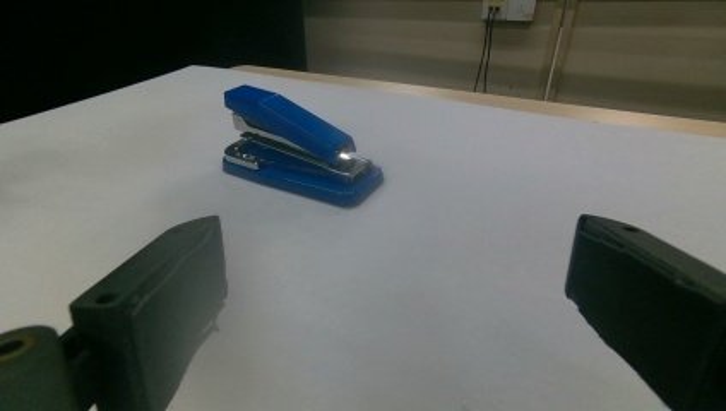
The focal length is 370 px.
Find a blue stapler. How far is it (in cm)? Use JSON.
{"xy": [293, 154], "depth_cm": 27.8}
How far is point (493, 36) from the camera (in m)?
1.333
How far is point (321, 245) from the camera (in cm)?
22.4
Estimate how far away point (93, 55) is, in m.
0.797
